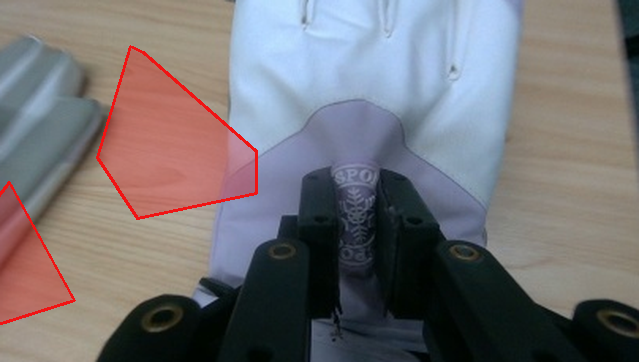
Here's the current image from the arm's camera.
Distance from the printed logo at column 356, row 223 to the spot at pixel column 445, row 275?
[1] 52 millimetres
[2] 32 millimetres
[2]
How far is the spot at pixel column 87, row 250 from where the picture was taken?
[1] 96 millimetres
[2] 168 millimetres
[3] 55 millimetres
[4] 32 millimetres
[2]
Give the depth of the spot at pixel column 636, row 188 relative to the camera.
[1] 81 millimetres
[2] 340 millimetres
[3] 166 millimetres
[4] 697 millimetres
[3]
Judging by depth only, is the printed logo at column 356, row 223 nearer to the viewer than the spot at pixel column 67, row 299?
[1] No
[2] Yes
[2]
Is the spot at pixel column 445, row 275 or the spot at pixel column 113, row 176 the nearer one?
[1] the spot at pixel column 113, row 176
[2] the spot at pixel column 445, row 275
[2]
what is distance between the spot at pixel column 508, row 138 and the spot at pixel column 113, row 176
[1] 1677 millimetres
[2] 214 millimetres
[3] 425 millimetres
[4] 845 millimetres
[2]
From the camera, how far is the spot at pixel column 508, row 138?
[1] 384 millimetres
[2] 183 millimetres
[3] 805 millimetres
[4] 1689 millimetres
[2]
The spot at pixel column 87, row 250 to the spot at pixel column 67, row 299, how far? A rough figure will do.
23 millimetres
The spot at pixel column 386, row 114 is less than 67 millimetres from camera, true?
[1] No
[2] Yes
[1]
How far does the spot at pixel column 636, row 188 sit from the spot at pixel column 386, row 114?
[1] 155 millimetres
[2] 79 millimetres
[1]
